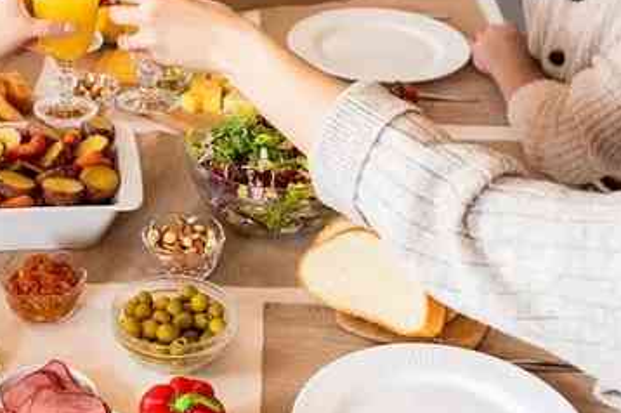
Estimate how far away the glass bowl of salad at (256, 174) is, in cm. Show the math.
Edges: (230, 116), (280, 237)
Real size ~ 15.2 cm
Size in the image = sqrt((280 - 230)**2 + (237 - 116)**2) = 131 px
Focal length ~ 1250 px
Distance = focal length * real size / size in the image = 1250 * 15.2 / 131 = 145.0 cm
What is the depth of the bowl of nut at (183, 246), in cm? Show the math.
Edges: (142, 239), (225, 239)
Real size ~ 9.3 cm
Size in the image = 225 - 142 = 83 px
Distance = focal length * real size / size in the image = 1250 * 9.3 / 83 = 140.1 cm
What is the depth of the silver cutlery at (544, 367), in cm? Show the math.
Edges: (513, 365), (578, 368)
Real size ~ 6.4 cm
Size in the image = sqrt((578 - 513)**2 + (368 - 365)**2) = 65 px
Distance = focal length * real size / size in the image = 1250 * 6.4 / 65 = 123.1 cm
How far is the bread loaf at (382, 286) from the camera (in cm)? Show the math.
Edges: (316, 238), (437, 336)
Real size ~ 16.4 cm
Size in the image = sqrt((437 - 316)**2 + (336 - 238)**2) = 156 px
Distance = focal length * real size / size in the image = 1250 * 16.4 / 156 = 131.4 cm
